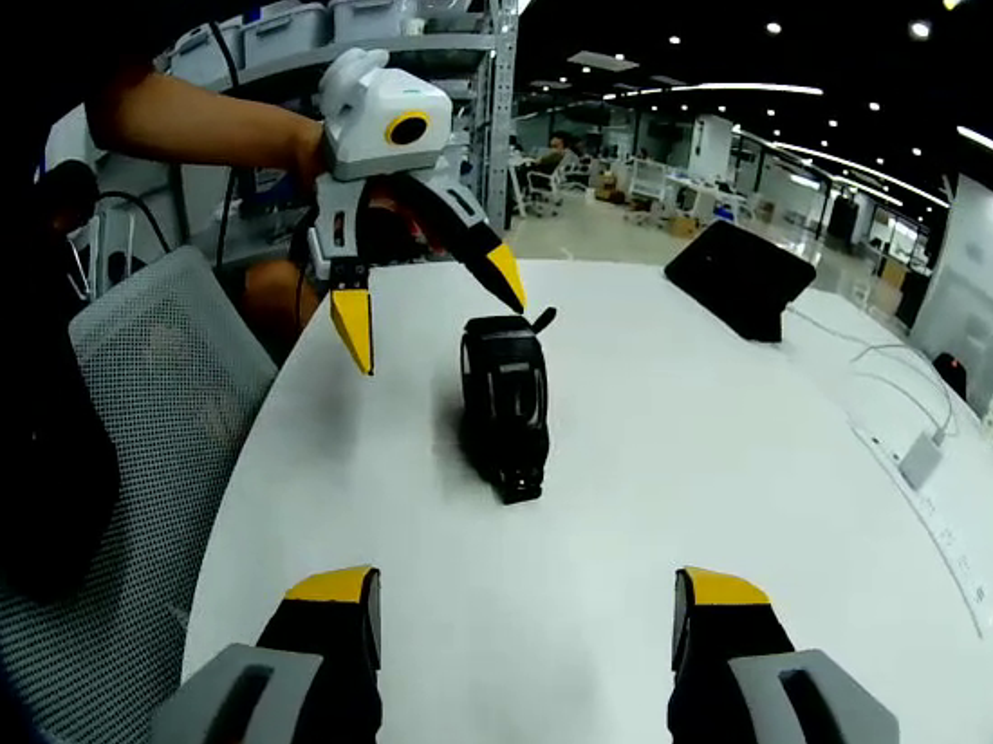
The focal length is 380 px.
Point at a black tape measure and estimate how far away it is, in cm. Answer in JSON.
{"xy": [501, 356], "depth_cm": 21.4}
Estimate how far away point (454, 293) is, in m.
0.472
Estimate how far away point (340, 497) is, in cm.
21.5
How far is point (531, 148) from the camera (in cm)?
484.4
